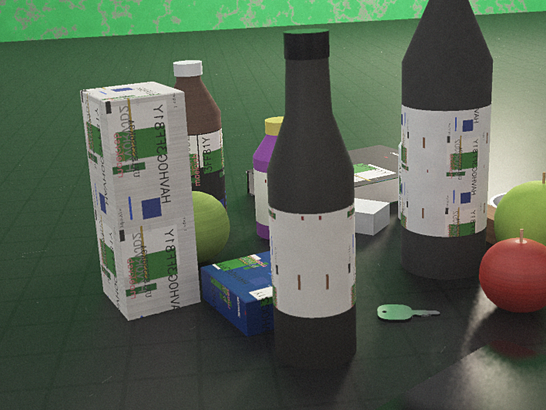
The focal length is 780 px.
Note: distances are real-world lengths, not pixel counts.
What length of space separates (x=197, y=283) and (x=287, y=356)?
0.132 m

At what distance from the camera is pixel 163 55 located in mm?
2412

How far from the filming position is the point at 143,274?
629 mm

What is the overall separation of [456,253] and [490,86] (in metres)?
0.145

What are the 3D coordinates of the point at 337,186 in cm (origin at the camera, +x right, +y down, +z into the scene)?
(4.3, -1.2, 51.2)

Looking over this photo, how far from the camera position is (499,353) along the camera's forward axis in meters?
0.543

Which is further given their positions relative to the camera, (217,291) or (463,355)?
(217,291)

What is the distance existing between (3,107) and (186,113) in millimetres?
966

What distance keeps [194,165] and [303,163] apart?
32.8cm

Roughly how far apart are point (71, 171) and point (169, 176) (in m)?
0.525

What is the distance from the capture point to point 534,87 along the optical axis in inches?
61.98

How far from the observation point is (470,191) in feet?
2.179

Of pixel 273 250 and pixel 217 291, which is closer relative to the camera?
pixel 273 250

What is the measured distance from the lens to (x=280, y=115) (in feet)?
4.660

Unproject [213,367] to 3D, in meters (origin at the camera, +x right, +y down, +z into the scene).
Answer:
(-0.042, 0.116, 0.557)

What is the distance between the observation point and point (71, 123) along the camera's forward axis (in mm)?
1433

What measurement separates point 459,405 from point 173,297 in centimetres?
26.2

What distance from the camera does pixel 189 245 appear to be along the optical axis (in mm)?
643

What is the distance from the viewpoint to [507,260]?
0.597 meters

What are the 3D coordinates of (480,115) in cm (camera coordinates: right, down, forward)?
(17.2, -7.5, 64.8)
